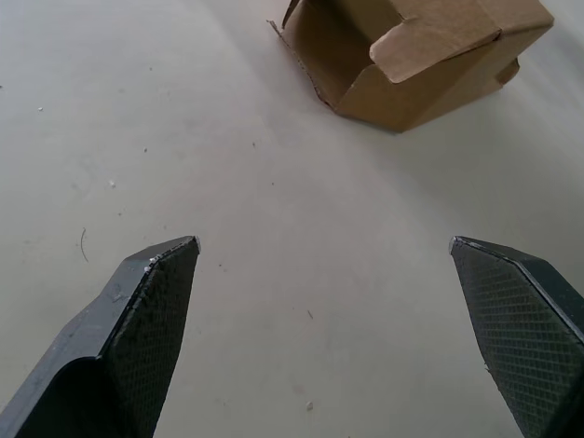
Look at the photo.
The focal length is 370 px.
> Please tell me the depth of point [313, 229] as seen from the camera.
15.6 centimeters
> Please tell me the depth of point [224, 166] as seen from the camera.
15.6 centimeters
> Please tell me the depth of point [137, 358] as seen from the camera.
6.6 centimeters
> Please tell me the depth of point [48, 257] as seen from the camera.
11.9 centimeters
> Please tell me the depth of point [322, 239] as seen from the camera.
15.6 centimeters
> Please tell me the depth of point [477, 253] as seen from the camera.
8.9 centimeters
